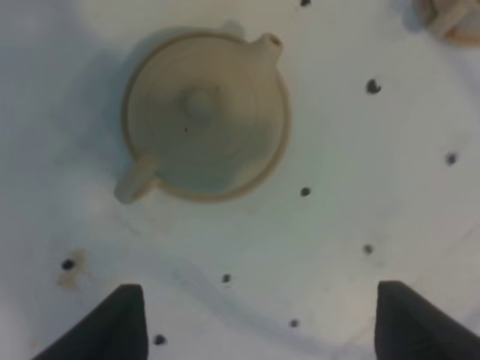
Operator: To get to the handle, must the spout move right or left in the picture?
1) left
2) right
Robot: 1
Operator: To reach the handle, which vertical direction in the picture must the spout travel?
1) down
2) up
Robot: 1
